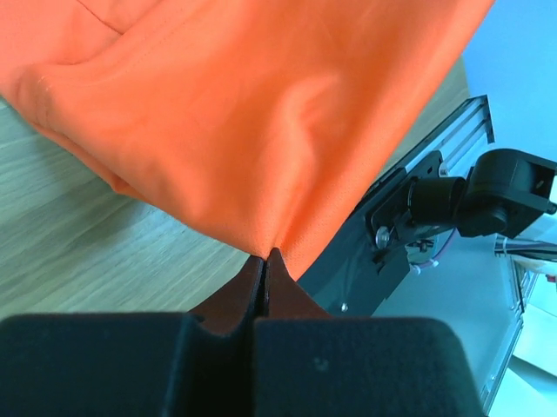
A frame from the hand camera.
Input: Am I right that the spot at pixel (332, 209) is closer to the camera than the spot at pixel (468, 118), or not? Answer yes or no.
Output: yes
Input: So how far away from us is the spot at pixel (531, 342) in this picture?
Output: 189.6 centimetres
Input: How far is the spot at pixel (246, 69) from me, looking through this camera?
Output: 21.8 centimetres
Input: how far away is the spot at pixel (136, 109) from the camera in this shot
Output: 20.2 centimetres
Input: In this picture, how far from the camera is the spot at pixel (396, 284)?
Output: 43.8 centimetres
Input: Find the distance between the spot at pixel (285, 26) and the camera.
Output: 21.4 centimetres
